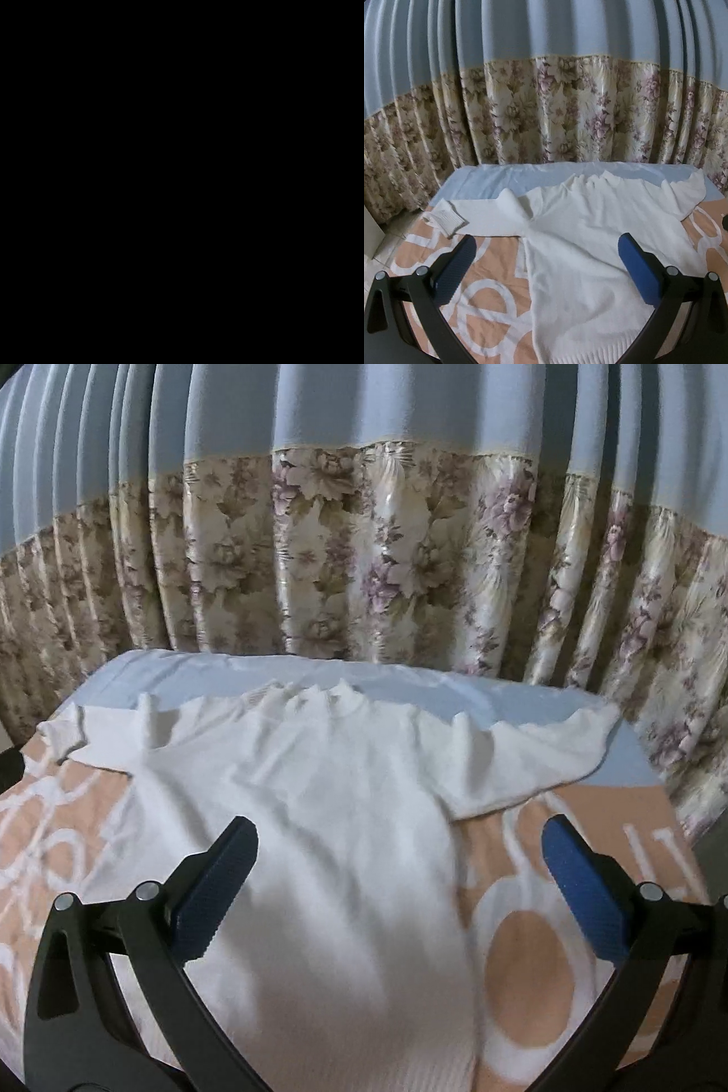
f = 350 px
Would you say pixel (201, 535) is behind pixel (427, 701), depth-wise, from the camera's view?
yes
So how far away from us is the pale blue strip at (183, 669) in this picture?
~22.5 in
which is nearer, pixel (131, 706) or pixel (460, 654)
pixel (131, 706)
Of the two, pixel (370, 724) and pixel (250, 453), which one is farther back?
pixel (250, 453)
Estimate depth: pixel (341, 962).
~8.7 in
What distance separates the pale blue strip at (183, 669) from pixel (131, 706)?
~5.0 in
